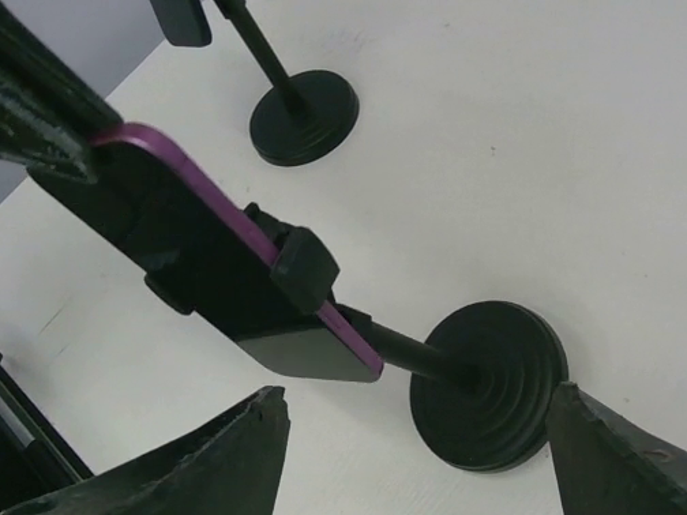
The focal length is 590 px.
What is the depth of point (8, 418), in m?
0.512
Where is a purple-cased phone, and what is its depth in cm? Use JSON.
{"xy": [130, 134], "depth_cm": 16.5}
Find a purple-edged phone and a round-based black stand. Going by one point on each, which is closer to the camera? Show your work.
Purple-edged phone: pixel (158, 209), depth ≈ 18.7 cm
Round-based black stand: pixel (487, 365), depth ≈ 39.4 cm
Comparison: 18.7 < 39.4
Closer to the camera: purple-edged phone
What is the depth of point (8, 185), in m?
0.693
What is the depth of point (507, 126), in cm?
50.4
